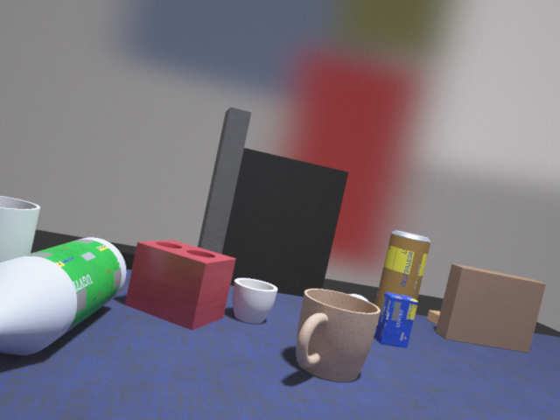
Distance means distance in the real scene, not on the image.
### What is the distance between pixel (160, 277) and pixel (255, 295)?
107 millimeters

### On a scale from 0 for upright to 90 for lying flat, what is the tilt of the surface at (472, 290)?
0 degrees

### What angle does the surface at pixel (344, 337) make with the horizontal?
88 degrees

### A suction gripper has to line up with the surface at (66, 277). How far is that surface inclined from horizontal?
45 degrees

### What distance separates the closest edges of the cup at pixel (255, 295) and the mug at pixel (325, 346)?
70 millimeters

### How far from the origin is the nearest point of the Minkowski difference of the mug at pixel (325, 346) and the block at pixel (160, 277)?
98 millimeters

